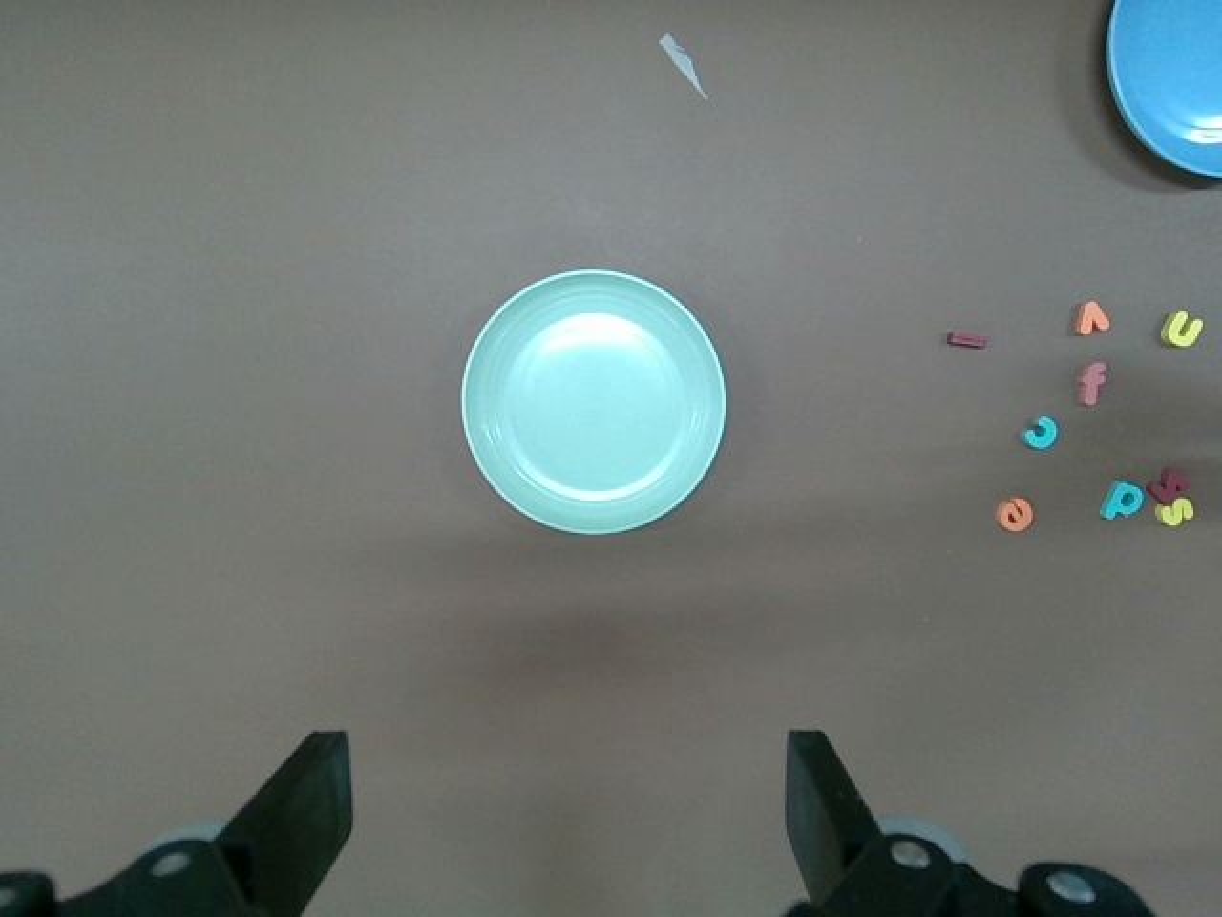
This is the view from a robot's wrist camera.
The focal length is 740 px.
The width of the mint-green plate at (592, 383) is 19.8 centimeters.
